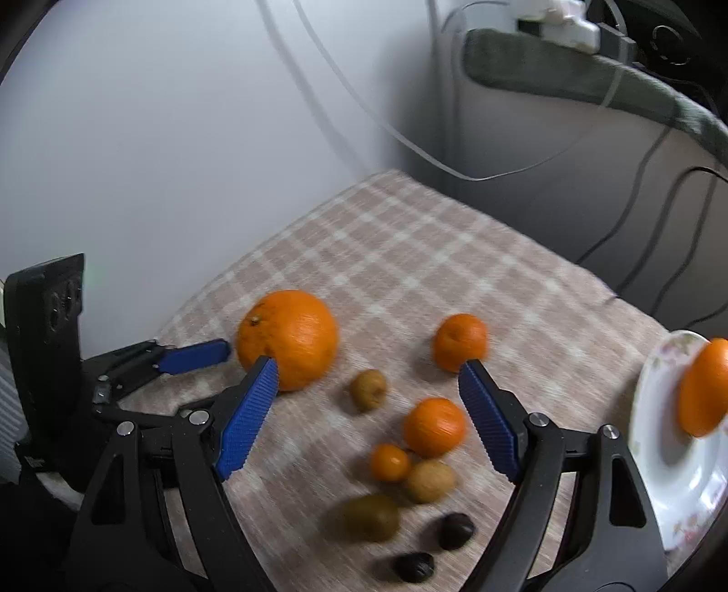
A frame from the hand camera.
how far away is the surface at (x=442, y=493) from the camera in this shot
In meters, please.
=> about 0.118 meters
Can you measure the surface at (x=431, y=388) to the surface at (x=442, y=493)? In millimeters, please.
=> about 74 millimeters
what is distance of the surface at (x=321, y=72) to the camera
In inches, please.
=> about 9.2 inches
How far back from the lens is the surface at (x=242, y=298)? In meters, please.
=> about 0.254 meters
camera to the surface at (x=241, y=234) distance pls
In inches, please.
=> about 11.3 inches
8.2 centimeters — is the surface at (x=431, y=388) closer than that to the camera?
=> no
